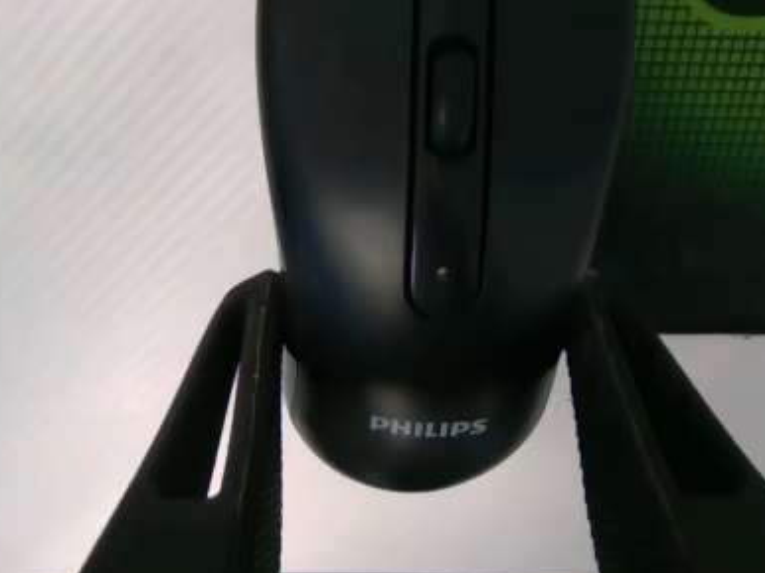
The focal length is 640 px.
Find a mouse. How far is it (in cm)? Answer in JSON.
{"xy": [445, 72], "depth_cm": 8.9}
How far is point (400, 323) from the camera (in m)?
0.101
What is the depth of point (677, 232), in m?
0.200
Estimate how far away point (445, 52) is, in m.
0.089
